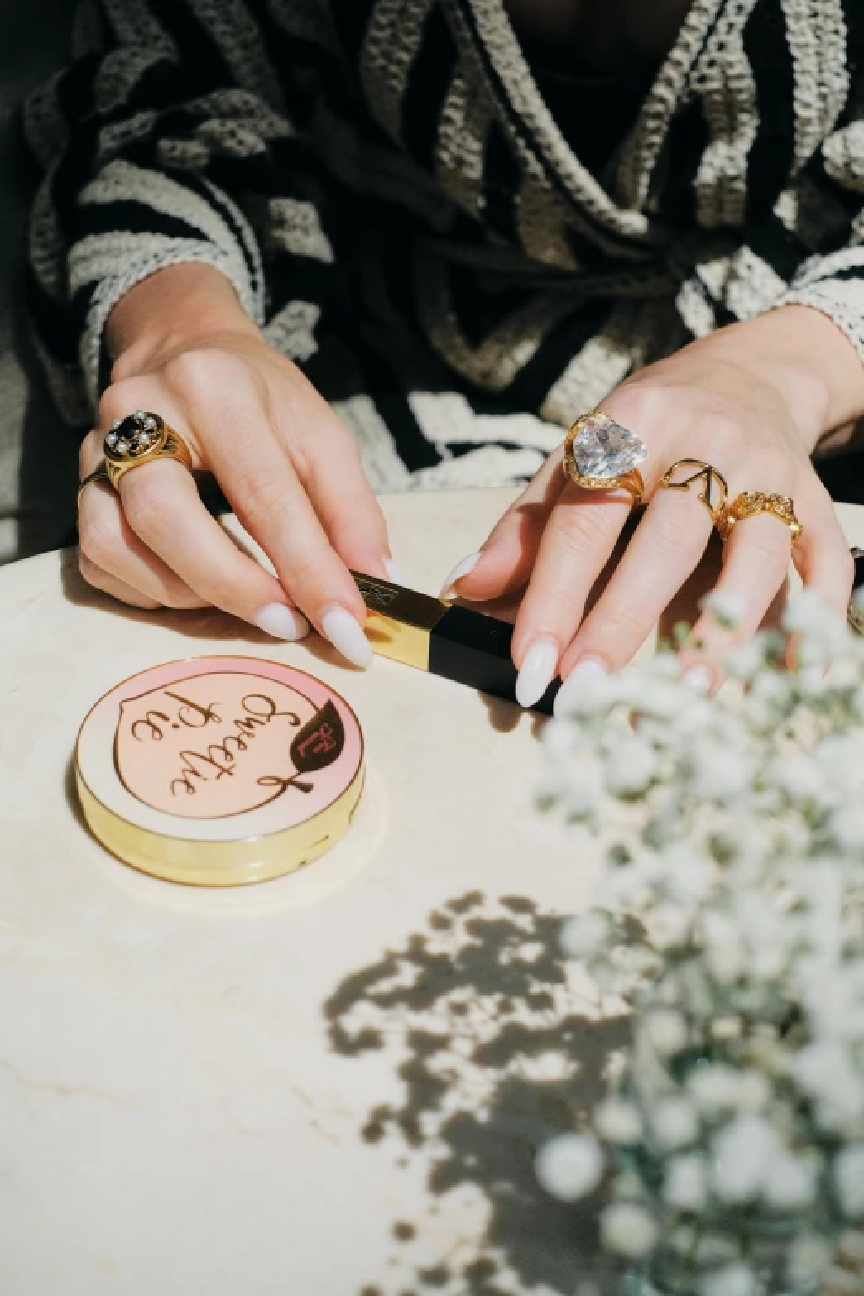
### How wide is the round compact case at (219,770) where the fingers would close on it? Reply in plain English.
A grasp on the round compact case at (219,770) requires a jaw opening of about 7.7 centimeters.

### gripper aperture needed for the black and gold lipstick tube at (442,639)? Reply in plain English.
The black and gold lipstick tube at (442,639) is approximately 2.1 centimeters in width.

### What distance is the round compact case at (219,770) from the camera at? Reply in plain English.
The round compact case at (219,770) appears at a camera distance of 45.0 centimeters.

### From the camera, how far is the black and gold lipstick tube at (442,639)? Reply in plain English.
Measured from the camera, the black and gold lipstick tube at (442,639) is 49.8 centimeters away.

